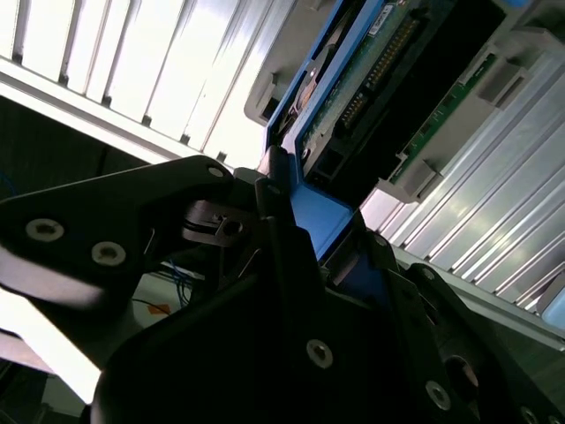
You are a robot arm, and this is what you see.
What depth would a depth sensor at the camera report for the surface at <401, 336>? Approximately 7.9 centimeters
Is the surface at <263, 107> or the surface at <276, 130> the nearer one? The surface at <276, 130>
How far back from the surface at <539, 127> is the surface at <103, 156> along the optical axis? Approximately 87.3 centimeters
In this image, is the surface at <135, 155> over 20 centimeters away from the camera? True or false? True
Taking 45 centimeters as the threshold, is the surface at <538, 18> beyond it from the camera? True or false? False
